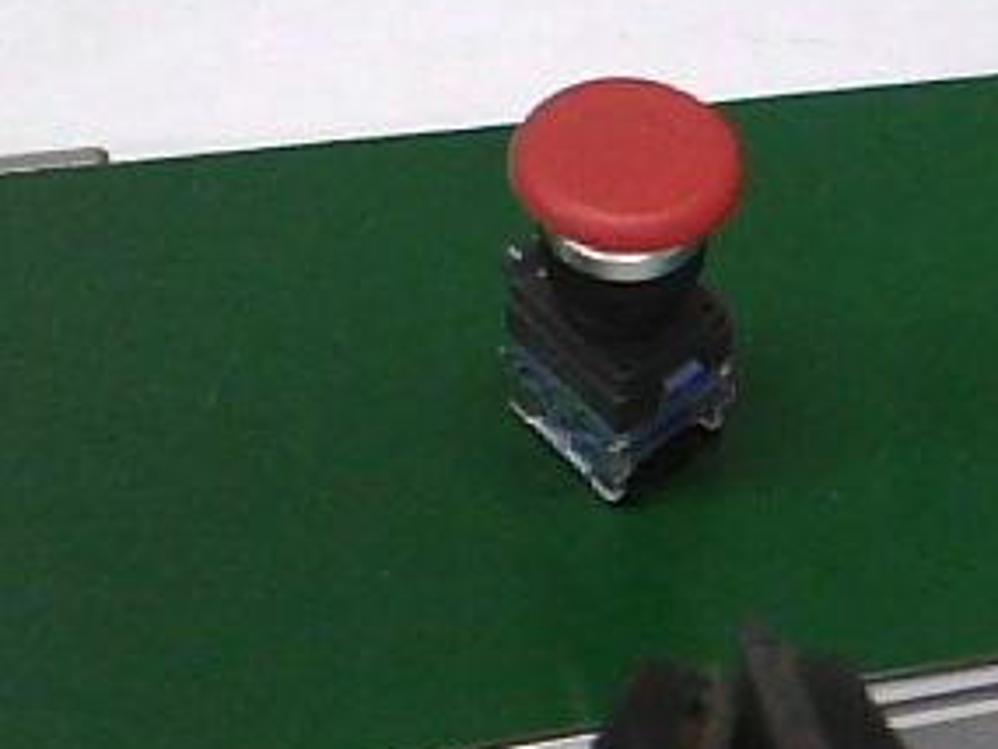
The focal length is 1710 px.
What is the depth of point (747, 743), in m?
0.111
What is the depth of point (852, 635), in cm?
31.6
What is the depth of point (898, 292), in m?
0.366
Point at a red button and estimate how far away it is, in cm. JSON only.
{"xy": [621, 162], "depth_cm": 26.6}
